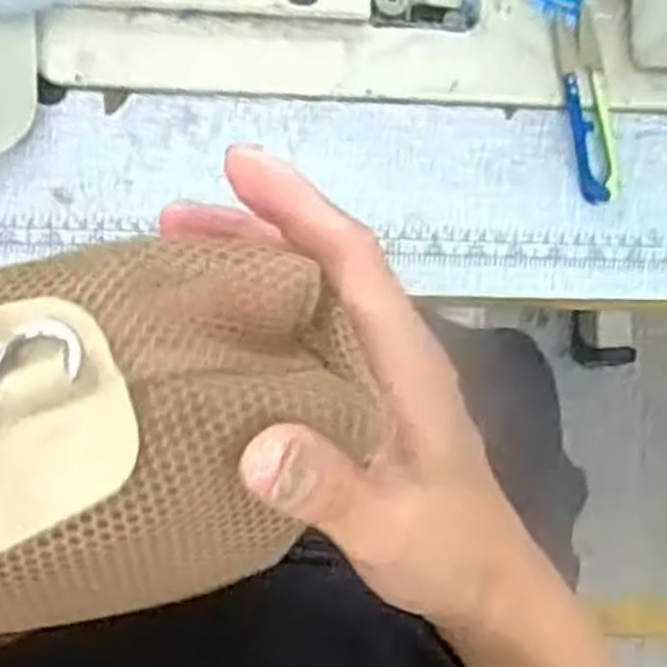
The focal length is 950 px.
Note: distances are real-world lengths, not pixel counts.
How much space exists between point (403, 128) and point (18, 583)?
1.324 feet

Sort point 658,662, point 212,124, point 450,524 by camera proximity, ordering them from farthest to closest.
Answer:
point 658,662 → point 212,124 → point 450,524

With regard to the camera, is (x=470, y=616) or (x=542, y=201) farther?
(x=542, y=201)

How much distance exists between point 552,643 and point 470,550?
0.152 feet

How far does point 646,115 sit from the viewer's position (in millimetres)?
602

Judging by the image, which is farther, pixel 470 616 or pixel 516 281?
pixel 516 281

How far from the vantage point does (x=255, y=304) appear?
0.869 feet

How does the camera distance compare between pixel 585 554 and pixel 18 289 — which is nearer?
pixel 18 289

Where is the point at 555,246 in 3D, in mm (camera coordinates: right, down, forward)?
(136, -52, 590)

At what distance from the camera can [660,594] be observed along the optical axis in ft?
4.459

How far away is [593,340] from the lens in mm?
1286

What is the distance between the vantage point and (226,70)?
1.860ft

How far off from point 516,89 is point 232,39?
17.1 centimetres

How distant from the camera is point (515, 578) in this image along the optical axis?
30.2 centimetres

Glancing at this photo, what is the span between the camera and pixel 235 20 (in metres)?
0.566

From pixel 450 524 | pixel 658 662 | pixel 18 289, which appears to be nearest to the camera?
pixel 18 289

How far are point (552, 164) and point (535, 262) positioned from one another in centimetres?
6.0

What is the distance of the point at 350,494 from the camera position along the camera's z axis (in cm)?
25.7

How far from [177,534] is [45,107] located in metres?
0.364

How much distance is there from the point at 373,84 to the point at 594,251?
0.168m

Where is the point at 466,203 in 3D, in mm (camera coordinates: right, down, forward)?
(81, -78, 588)

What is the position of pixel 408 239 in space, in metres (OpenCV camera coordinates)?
(0.045, -0.056, 0.582)

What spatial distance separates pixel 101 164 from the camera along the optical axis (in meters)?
0.556
